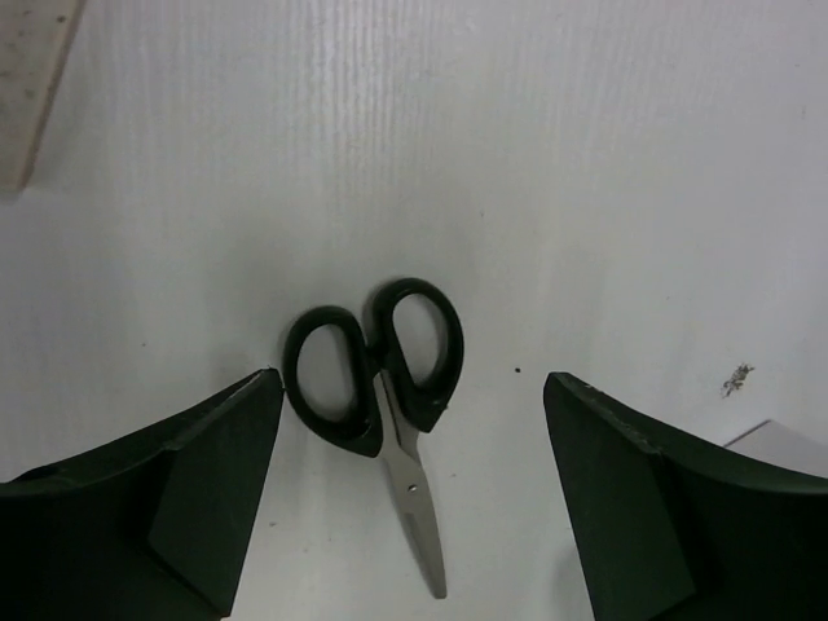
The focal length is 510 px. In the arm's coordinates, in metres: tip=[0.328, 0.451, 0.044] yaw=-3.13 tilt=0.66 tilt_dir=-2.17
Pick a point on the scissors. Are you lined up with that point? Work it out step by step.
Scissors: at (392, 408)
Spot straight below the gripper: (376, 344)
Gap right in the image: about 0.006 m
Gap up in the image: about -0.027 m
Image right, in the arm's axes = (cos(yaw), sin(yaw)) = (cos(-3.13), sin(-3.13)) = (-1.000, -0.012)
Image up, in the arm's axes = (-sin(yaw), cos(yaw)) = (0.012, -1.000)
Move = gap right * image right + gap up * image up = 0.006 * (-1.000, -0.012) + (-0.027) * (0.012, -1.000) = (-0.006, 0.027) m
New position = tip + move = (0.328, 0.451) + (-0.006, 0.027) = (0.322, 0.478) m
Length of the move = sqrt((-0.006)^2 + 0.027^2) = 0.028 m
Lined up (within 0.02 m)? 0.028 >= 0.02, so no
